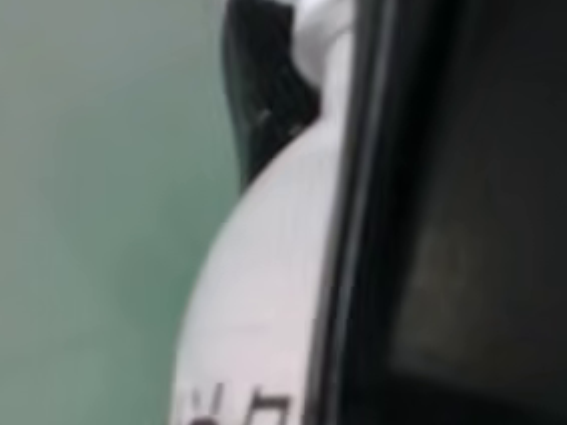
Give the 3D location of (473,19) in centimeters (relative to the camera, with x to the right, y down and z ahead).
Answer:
(1.2, -1.2, 7.8)

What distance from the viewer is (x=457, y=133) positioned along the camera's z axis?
0.257 ft

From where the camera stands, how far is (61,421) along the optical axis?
58.1 cm

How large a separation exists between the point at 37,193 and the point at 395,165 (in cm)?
52.5

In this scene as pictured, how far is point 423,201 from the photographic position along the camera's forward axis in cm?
7.9

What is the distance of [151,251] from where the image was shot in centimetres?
65.4

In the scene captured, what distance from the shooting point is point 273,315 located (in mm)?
93

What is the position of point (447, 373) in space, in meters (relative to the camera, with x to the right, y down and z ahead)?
(0.011, 0.011, 0.079)

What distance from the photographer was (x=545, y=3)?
78 millimetres

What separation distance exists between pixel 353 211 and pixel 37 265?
1.701ft

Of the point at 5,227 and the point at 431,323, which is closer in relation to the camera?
the point at 431,323

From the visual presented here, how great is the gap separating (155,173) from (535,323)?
0.592 m

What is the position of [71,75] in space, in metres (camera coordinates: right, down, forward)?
(-0.103, -0.067, 0.618)

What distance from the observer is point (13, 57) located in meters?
0.587

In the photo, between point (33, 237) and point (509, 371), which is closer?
point (509, 371)

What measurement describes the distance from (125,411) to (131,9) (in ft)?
0.698

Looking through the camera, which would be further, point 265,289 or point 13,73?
point 13,73

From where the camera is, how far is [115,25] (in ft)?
2.139

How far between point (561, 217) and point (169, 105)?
614mm

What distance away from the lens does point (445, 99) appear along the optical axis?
78 mm
